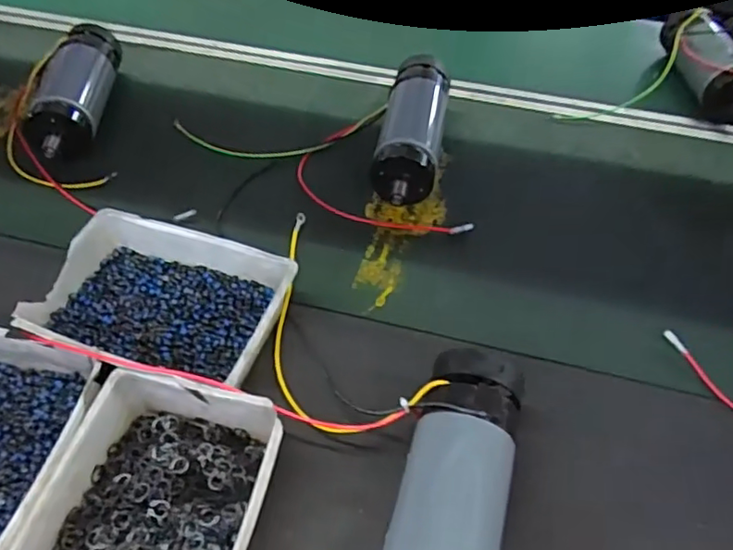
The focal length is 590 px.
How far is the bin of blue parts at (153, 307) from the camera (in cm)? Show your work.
Edge pixels: (18, 303), (252, 367)
True size ≈ 21.5 cm
Apparent size = √((252 - 18)² + (367 - 303)²) = 243 px
Depth = focal length × true size / apparent size = 590 × 21.5 / 243 = 52.2 cm
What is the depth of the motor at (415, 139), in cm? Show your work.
Edge pixels: (433, 56), (393, 205)
True size ≈ 18.4 cm
Apparent size = √((433 - 393)² + (205 - 56)²) = 154 px
Depth = focal length × true size / apparent size = 590 × 18.4 / 154 = 70.5 cm
